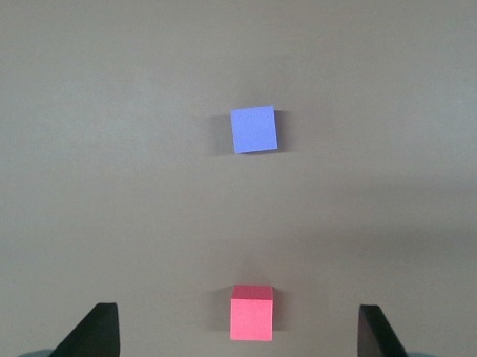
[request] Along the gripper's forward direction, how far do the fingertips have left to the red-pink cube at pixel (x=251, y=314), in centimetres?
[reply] 40.6 centimetres.
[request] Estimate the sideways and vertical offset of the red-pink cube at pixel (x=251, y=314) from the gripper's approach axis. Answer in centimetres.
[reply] 0.8 centimetres to the left, then 17.5 centimetres down.
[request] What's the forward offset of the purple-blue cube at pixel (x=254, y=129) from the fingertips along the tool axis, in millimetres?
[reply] 413 millimetres.
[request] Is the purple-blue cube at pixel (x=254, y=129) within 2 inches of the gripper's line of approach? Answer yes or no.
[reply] No.
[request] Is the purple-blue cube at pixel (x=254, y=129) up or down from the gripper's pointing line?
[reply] Up.
